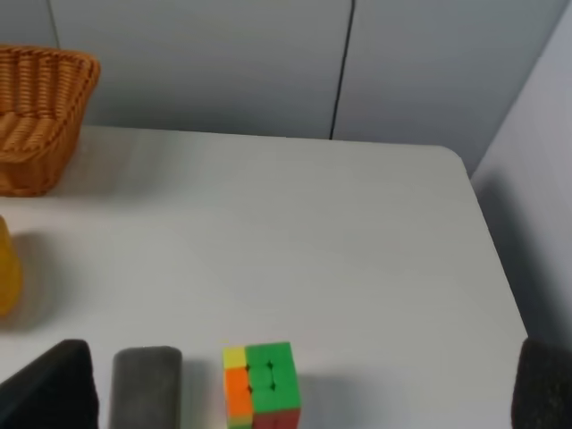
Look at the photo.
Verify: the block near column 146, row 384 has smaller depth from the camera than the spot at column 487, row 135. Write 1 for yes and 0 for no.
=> 1
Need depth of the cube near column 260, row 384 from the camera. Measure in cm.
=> around 37.2 centimeters
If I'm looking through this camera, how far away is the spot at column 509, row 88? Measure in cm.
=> around 71.7 centimeters
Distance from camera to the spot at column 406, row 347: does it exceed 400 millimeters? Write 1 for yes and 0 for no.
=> 1
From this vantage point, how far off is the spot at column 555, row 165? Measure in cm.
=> around 62.3 centimeters
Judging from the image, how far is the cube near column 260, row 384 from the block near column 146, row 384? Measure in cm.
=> around 9.6 centimeters
